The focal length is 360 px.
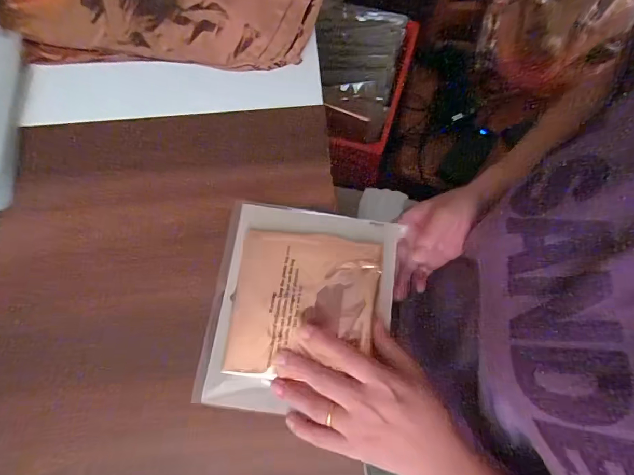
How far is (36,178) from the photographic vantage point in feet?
1.275

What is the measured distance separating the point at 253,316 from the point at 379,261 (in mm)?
134

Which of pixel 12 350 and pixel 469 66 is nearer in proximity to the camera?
pixel 12 350

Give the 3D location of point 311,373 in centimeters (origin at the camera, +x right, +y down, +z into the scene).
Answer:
(-0.5, 11.3, 29.7)

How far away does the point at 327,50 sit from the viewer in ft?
2.479

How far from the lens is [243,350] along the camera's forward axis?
1.088ft

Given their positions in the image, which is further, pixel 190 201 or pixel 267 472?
pixel 190 201

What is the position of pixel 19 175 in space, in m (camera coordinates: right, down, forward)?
(-0.324, -0.068, 0.389)

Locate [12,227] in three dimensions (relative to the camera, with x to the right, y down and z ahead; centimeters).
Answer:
(-31.6, -1.0, 37.0)

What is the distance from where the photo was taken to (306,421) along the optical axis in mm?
302

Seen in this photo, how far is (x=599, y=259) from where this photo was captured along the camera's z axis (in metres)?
0.205

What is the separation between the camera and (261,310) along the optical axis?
1.117ft

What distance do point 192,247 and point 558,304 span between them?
313mm

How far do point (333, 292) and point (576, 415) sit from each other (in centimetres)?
20.0

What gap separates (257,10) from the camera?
47.5 centimetres

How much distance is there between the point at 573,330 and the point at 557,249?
0.163 feet

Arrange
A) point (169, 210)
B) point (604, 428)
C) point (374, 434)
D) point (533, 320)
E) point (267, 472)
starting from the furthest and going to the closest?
point (169, 210)
point (267, 472)
point (374, 434)
point (533, 320)
point (604, 428)

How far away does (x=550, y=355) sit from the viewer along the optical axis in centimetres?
21.5

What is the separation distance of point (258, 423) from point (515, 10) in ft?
3.051

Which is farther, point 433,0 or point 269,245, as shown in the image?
point 433,0

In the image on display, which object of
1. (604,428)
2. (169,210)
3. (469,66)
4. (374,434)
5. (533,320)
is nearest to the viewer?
(604,428)

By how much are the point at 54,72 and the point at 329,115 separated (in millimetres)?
459

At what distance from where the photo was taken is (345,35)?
74.8 centimetres
